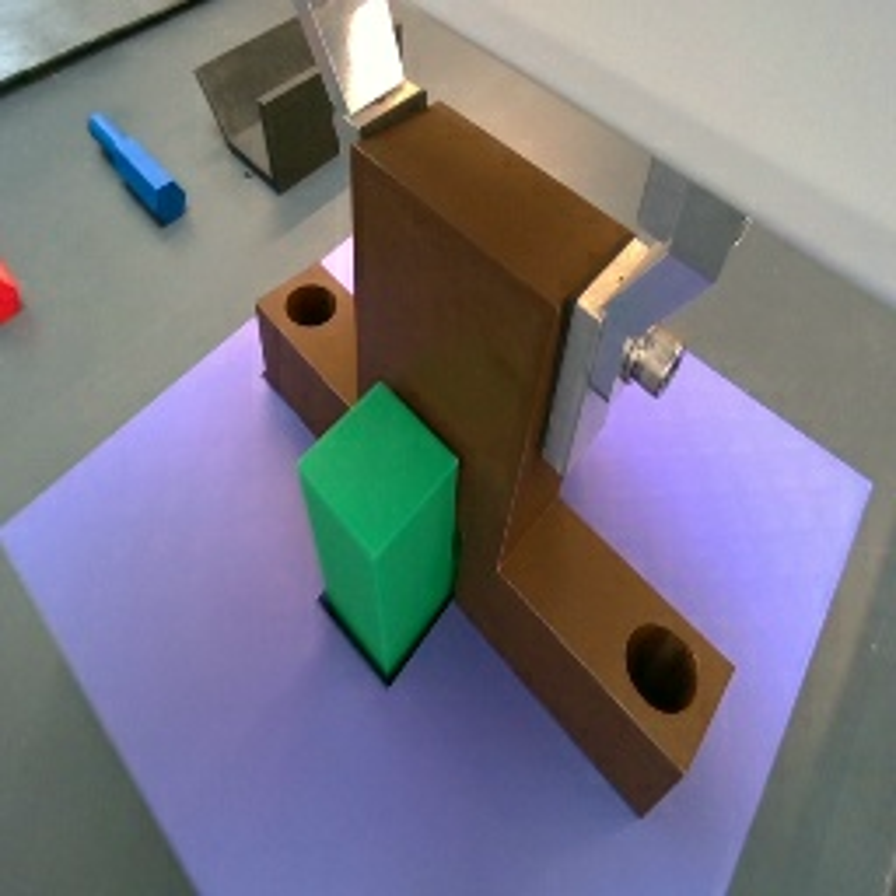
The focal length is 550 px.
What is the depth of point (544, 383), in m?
0.119
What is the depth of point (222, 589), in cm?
18.3
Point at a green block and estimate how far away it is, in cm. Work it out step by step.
Position in the image: (379, 491)
Opposite edges: (327, 584), (456, 461)
Size in pixels = sqrt((456 - 327)^2 + (584 - 461)^2) = 178 px
Physical size: about 4.8 cm
Distance = focal length * physical size / size in pixels = 550 * 4.8 / 178 = 14.8 cm
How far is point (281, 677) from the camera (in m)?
0.170
